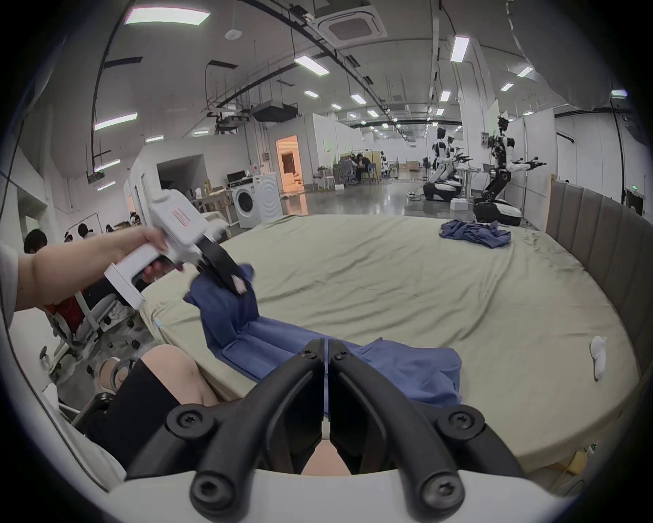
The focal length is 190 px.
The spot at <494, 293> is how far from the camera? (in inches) Approx. 15.4 inches.
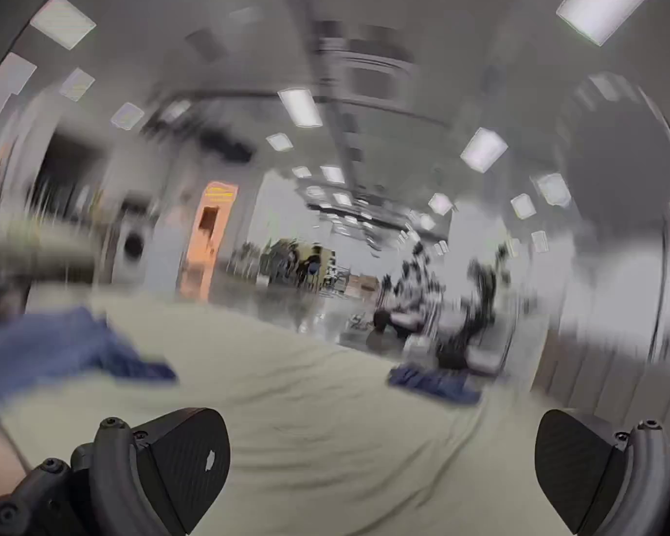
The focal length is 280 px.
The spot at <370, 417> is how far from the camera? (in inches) Approx. 22.9 inches.
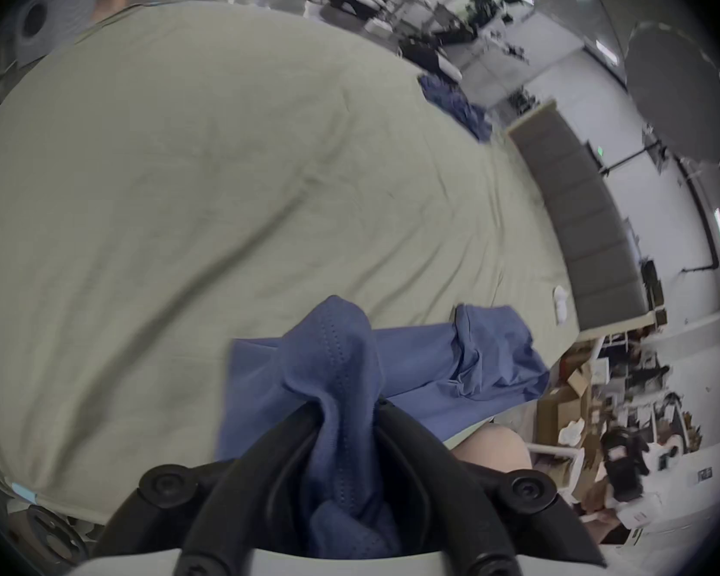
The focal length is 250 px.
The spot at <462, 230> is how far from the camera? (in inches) Approx. 16.6 inches.
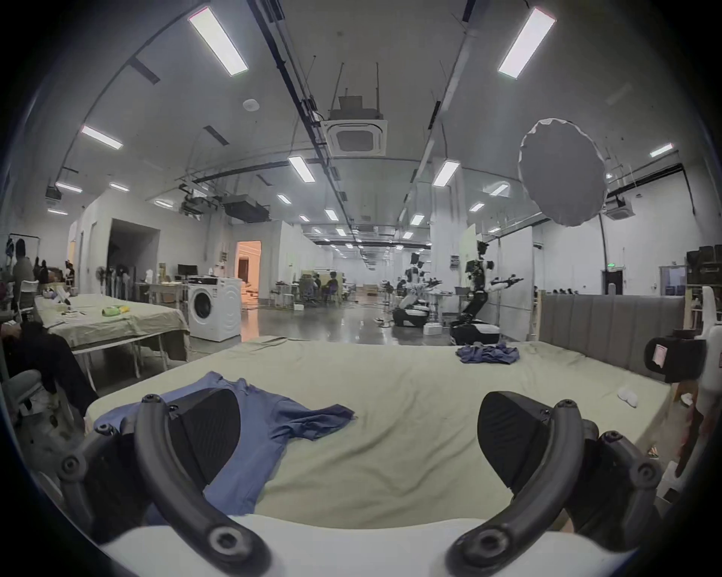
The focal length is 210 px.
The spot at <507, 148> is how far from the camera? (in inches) Approx. 179.2 inches.
